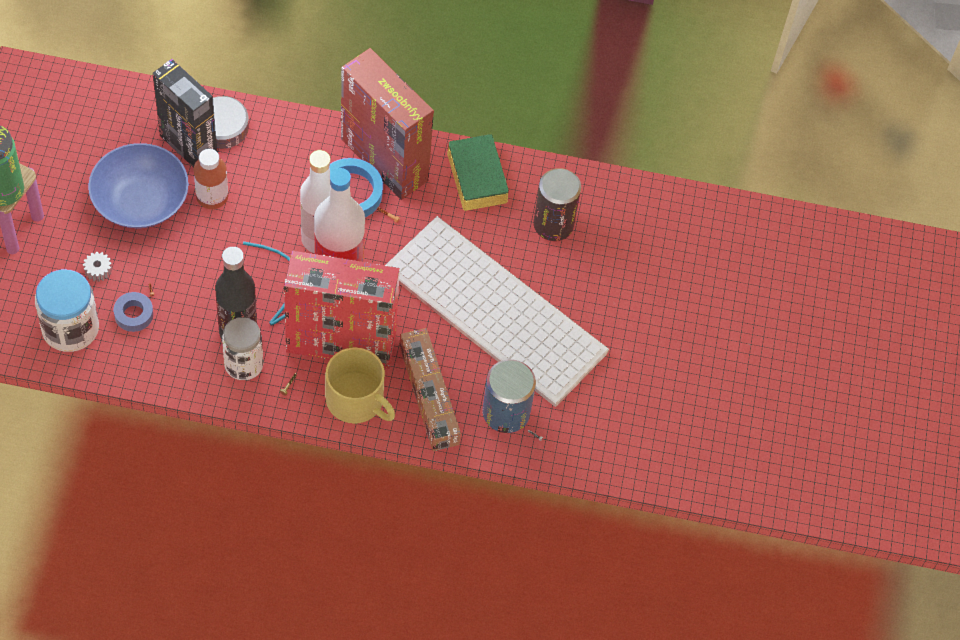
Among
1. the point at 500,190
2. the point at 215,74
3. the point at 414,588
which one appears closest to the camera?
the point at 500,190

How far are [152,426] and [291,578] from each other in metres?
0.398

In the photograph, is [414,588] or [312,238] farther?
[414,588]

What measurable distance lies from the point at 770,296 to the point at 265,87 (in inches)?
53.34

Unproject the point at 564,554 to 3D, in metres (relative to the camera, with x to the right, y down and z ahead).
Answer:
(0.153, 0.425, 3.942)

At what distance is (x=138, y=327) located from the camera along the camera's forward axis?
3.364m

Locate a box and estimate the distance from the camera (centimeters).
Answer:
(386, 123), 338.1 centimeters

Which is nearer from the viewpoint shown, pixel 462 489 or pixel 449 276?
pixel 449 276

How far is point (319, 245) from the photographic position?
330.2 cm

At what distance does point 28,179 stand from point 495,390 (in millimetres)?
793

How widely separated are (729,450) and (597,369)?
24.1 centimetres

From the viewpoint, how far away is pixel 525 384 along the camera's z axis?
3.247 metres

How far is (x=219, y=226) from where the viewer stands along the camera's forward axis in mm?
3473

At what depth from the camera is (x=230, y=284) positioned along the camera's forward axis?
3224mm

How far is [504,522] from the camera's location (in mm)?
3965

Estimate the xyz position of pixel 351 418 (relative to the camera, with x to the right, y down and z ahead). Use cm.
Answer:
(-19.5, 15.0, 330.6)

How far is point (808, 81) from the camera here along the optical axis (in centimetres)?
448.4

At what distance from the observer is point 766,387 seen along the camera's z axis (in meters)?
3.395
